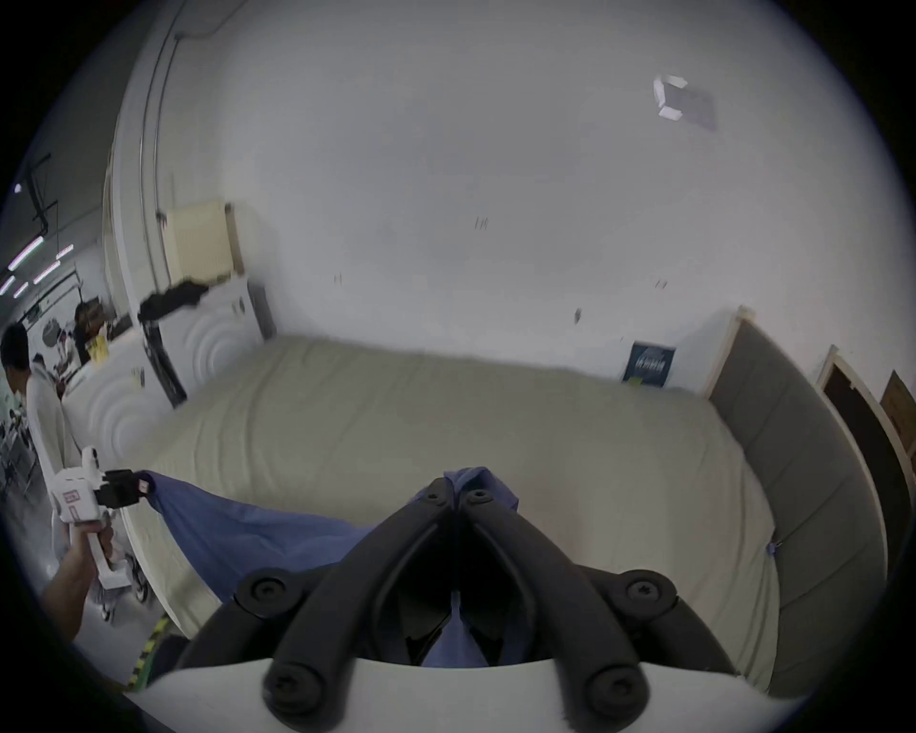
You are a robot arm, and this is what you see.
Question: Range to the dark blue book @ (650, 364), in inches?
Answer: 33.2

